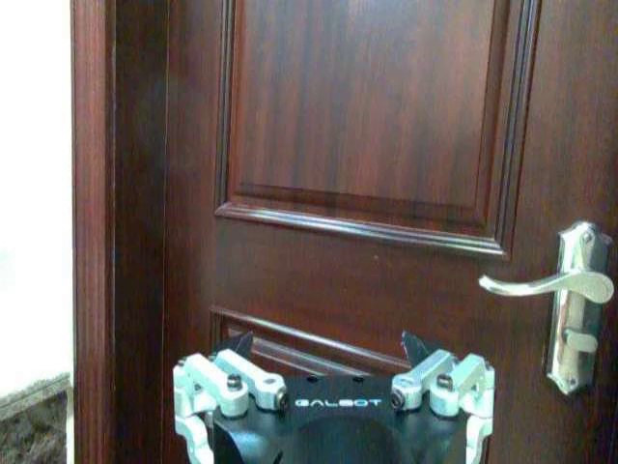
The point at <408, 211> lies at roughly 0.437 m from the camera.
The point at <533, 161> appears at a camera distance of 0.377 m.
The camera sees the point at <188, 67> at a depth of 0.562 m.
The point at <109, 278> lies at a distance from the point at <408, 211> of about 0.485 m.
In the real scene, the point at <513, 300> and the point at <188, 67> are separated by 0.580 m, point to point.
The point at <109, 278> appears at a camera distance of 0.519 m.
The distance between the lens and the point at <432, 188> is 0.423 m.
